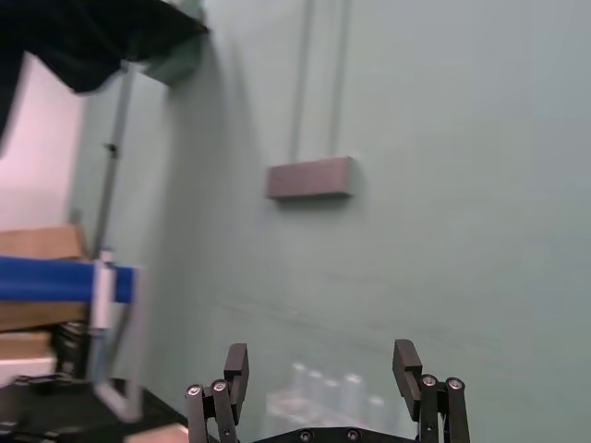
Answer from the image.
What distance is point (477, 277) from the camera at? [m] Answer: 0.637 m or so.
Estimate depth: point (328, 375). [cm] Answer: I'd estimate 81.3 cm.
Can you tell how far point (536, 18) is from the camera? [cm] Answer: Somewhere near 64.4 cm.
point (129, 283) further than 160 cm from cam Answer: No.
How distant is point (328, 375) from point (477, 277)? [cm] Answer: Estimated: 39.1 cm.
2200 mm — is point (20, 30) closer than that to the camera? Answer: Yes.
